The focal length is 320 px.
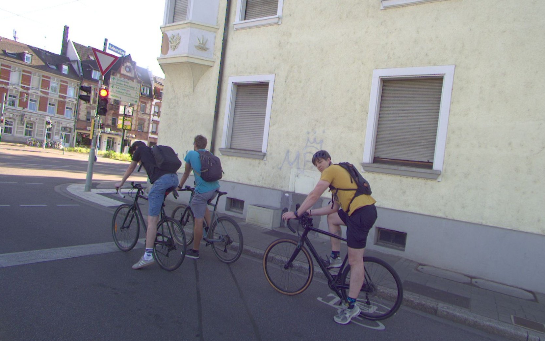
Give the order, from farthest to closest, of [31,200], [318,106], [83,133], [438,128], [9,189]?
[83,133]
[9,189]
[31,200]
[318,106]
[438,128]

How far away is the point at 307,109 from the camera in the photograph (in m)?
7.56

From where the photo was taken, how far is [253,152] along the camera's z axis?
8427 mm

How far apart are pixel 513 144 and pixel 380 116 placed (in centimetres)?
238

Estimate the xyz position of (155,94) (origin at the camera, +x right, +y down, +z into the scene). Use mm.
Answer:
(-24125, -15149, 68281)

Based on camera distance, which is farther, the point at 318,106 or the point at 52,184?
the point at 52,184

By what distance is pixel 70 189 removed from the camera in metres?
10.5

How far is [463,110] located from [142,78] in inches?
2798

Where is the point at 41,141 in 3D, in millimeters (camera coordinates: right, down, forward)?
(-35838, -4316, 51971)

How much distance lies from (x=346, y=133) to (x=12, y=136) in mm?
57665

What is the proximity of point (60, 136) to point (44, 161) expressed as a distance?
40.1m

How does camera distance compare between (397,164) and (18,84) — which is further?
(18,84)

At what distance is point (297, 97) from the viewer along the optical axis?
771cm

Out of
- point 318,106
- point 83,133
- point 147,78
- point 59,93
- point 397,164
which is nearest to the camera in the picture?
point 397,164

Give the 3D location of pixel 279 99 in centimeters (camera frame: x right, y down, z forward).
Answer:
(19, -169, 800)

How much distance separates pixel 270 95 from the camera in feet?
26.6

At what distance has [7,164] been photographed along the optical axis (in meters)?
15.5

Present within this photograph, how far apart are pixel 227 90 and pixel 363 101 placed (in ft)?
12.8

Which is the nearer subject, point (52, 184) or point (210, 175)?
point (210, 175)

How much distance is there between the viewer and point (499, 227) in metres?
5.41

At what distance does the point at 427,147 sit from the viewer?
624cm

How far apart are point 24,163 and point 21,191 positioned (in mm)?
9930

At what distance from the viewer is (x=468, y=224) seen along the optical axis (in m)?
5.61
